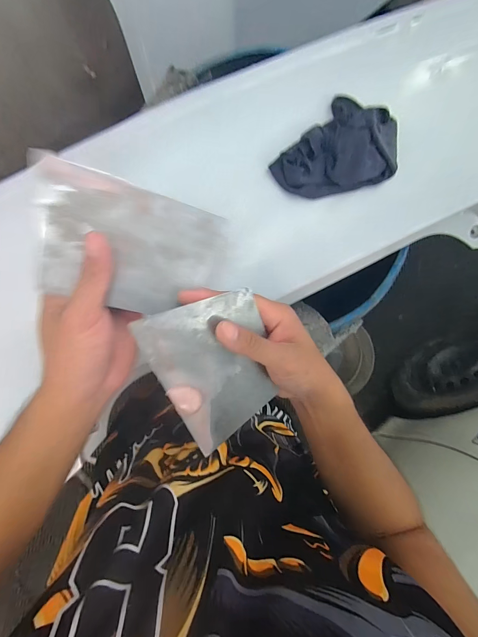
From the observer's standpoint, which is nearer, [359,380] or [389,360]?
[359,380]

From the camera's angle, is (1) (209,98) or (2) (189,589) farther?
(1) (209,98)

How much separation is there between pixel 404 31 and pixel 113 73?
100.7cm

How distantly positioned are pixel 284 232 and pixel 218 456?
11.10 inches

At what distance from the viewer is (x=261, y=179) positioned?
37.7 cm

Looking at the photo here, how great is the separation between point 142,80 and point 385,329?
51.89 inches

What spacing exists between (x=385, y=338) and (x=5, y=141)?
5.272 ft

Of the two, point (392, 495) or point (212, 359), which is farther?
point (392, 495)

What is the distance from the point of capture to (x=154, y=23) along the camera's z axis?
65.4cm

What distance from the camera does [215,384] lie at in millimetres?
263

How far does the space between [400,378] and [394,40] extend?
3.925ft

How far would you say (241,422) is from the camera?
0.288 meters

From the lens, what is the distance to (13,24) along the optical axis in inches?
29.86

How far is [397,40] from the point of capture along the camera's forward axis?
0.381 meters

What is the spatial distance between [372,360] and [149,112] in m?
1.090

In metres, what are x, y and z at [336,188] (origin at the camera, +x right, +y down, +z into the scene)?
(0.123, -0.163, 0.379)

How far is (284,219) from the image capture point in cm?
38.5

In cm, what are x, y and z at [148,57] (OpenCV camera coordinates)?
(-21.0, -60.2, 69.5)

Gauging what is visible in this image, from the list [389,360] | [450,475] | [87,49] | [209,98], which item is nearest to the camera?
[209,98]

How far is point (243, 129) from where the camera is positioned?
0.366 m

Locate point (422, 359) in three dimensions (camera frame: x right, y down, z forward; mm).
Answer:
(808, 182, 1326)

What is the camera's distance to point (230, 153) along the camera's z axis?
0.372 metres

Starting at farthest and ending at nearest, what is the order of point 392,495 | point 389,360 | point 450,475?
point 389,360
point 450,475
point 392,495
